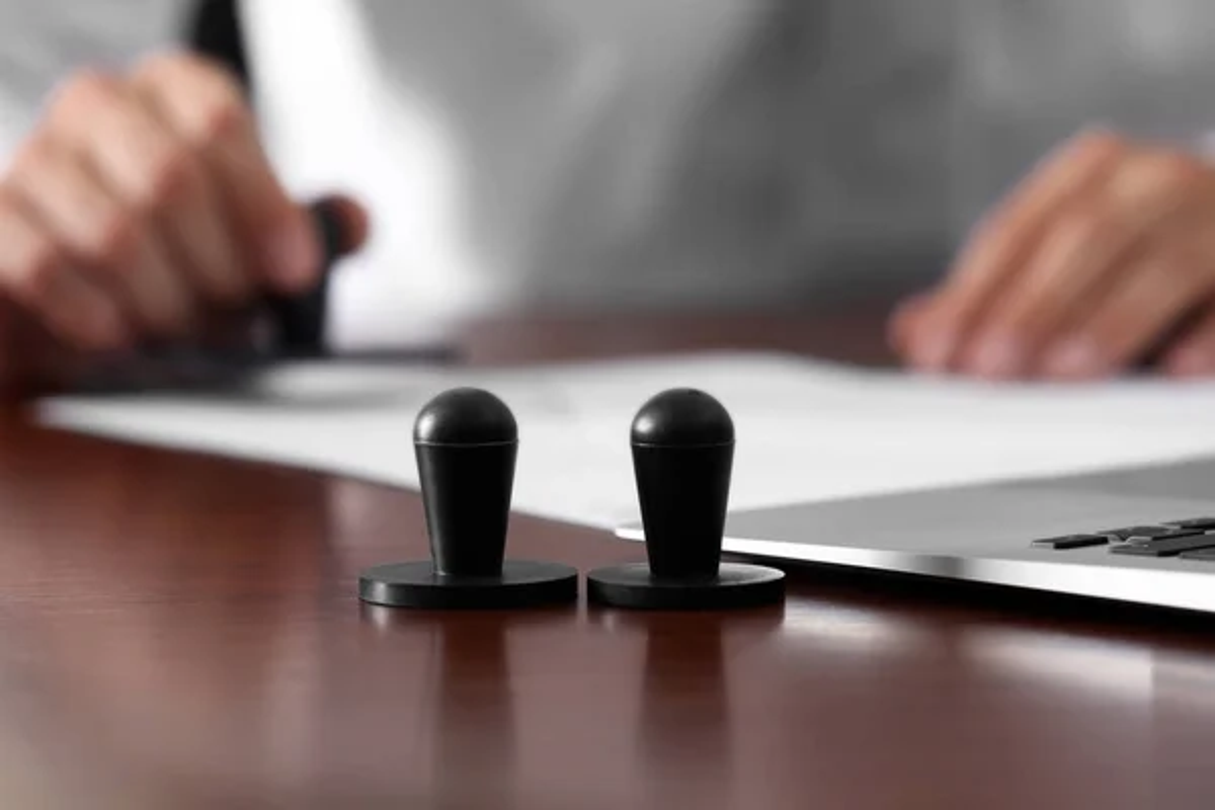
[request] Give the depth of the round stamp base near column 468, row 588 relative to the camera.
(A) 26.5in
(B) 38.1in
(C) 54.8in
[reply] (A)
